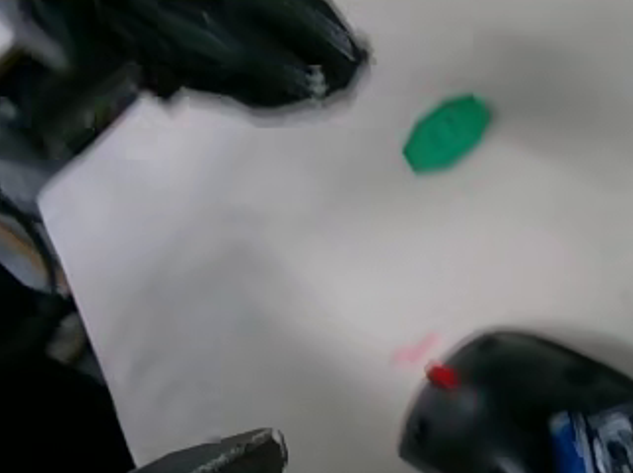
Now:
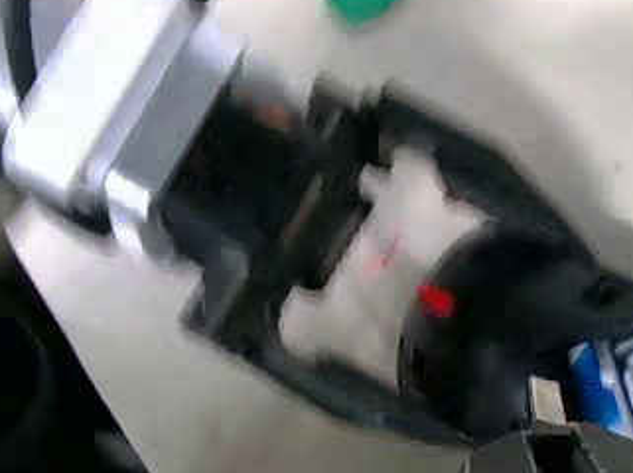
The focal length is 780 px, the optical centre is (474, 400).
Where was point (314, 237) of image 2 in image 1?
moved
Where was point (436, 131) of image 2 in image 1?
moved
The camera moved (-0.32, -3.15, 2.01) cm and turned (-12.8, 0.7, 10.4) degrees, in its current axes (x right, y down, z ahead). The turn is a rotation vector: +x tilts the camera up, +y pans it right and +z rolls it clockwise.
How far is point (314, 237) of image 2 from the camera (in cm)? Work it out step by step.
Same point in image 1: it moved, so can't triangulate
Depth ≈ 20.6 cm
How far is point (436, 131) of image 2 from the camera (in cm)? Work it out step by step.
Same point in image 1: it moved, so can't triangulate
Depth ≈ 20.0 cm
